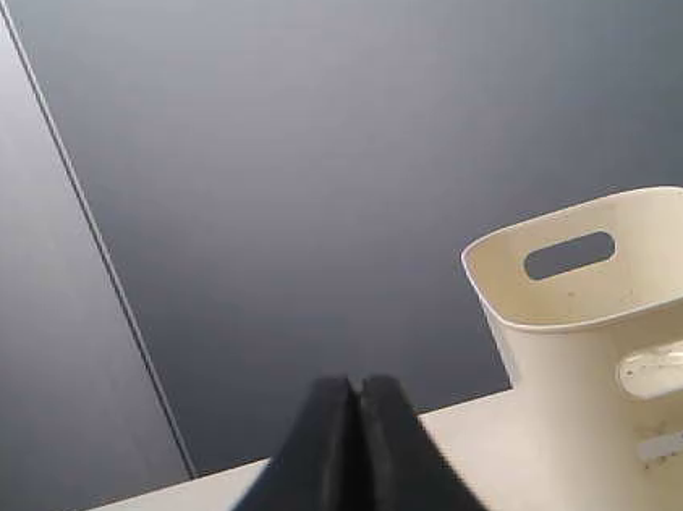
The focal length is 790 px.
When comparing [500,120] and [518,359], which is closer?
[518,359]

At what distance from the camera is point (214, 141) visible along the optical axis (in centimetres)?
89.3

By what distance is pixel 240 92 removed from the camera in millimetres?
875

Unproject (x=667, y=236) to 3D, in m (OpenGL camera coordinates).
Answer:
(0.263, 0.015, -0.645)

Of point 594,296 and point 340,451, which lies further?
point 594,296

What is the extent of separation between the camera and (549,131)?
0.870 m

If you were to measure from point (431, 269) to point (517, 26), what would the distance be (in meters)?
0.284

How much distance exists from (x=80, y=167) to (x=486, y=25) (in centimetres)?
48.1

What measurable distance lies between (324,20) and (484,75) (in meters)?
0.183

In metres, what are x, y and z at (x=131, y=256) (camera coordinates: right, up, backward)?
(-0.246, -0.001, -0.938)

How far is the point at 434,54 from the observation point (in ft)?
2.792

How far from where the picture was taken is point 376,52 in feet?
2.801

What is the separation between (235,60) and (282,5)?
0.078 m

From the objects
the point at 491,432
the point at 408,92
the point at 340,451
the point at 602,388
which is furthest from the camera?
the point at 408,92

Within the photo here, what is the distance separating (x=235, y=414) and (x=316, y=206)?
11.14 inches

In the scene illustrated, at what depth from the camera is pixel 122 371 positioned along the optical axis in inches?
38.78

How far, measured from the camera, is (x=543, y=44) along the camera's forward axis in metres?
0.844

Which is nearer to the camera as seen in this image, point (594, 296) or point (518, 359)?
point (518, 359)

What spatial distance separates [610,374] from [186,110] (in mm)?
585

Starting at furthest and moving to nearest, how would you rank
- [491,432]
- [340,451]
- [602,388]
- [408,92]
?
1. [408,92]
2. [491,432]
3. [602,388]
4. [340,451]

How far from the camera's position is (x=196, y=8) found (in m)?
0.851

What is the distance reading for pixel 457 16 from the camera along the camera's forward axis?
0.839 metres

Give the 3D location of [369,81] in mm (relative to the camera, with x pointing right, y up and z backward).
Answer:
(31, 190, -863)
